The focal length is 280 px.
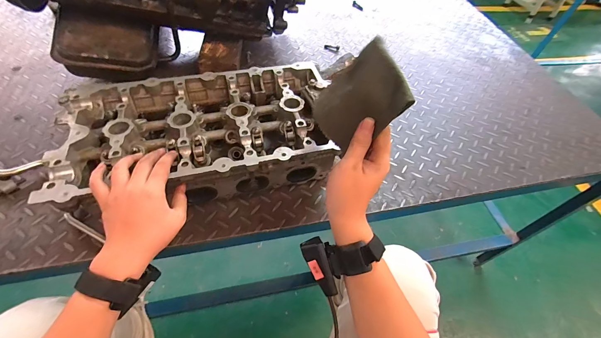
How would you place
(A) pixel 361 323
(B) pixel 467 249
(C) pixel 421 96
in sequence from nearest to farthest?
(A) pixel 361 323 → (C) pixel 421 96 → (B) pixel 467 249

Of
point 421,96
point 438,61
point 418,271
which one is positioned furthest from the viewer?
point 438,61

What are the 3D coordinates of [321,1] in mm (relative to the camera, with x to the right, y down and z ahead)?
(67, -551, 914)

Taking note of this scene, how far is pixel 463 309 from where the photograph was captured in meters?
0.988

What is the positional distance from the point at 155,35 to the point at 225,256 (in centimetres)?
78.3

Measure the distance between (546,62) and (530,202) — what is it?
0.720 meters

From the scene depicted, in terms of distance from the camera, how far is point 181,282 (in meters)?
1.005

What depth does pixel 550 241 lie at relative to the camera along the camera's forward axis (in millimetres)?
1131

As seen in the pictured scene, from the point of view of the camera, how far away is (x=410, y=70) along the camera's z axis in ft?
2.471

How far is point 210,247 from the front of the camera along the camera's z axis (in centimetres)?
47.7

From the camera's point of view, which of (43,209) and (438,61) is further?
(438,61)

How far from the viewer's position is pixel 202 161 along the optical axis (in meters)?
0.439

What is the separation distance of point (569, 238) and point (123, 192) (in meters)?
1.518

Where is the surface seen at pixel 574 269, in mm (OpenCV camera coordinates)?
(1048, 383, 1065)

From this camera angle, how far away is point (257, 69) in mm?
536

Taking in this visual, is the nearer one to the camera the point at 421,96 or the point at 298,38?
the point at 421,96

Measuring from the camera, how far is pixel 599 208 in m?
1.211

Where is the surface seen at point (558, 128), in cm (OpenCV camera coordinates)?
(59.1, -9.2, 64.0)

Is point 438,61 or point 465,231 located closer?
point 438,61

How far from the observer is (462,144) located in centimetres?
62.4

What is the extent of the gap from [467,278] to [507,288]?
0.552 feet

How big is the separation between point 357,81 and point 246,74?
27.5cm

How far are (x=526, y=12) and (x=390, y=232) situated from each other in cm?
188.7
